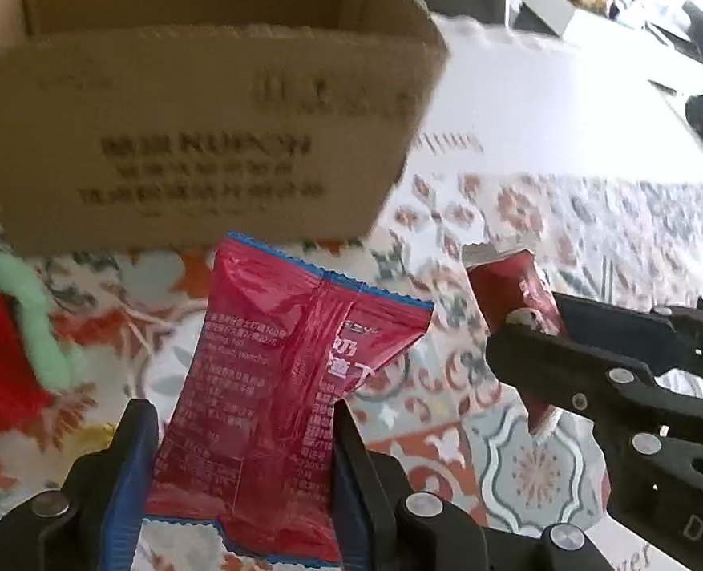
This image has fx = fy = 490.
pixel (399, 561) depth from viewpoint (centimeters) ... 7.3
front-most of pixel (199, 75), pixel (157, 380) ... pixel (199, 75)
pixel (430, 168) depth from viewpoint (centimeters) ... 40.8
pixel (115, 302) camera range (centimeters) ... 26.5
